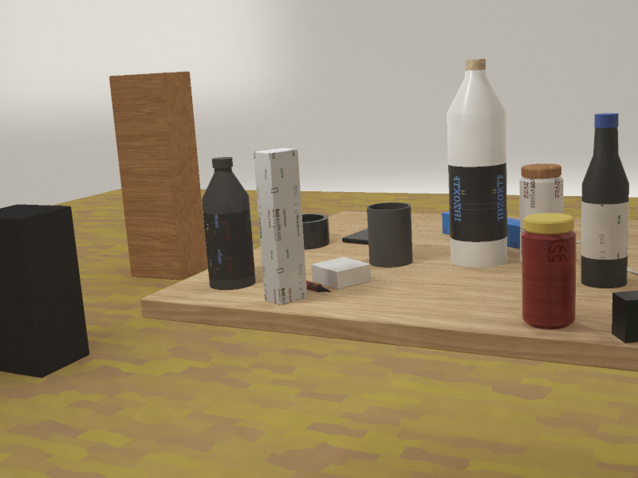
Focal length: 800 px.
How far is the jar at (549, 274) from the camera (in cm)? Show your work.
Real size ≈ 13.4 cm
Opposite edges: (549, 213), (549, 328)
Apparent size = 328 − 213 = 115 px
Distance = focal length × real size / apparent size = 800 × 13.4 / 115 = 93.2 cm
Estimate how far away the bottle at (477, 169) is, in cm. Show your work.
Real size ≈ 31.2 cm
Opposite edges: (475, 59), (480, 267)
Apparent size = √((480 − 475)² + (267 − 59)²) = 208 px
Distance = focal length × real size / apparent size = 800 × 31.2 / 208 = 120.0 cm
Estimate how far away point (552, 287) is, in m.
0.920
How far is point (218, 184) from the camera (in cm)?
116.8
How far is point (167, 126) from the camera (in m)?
3.848
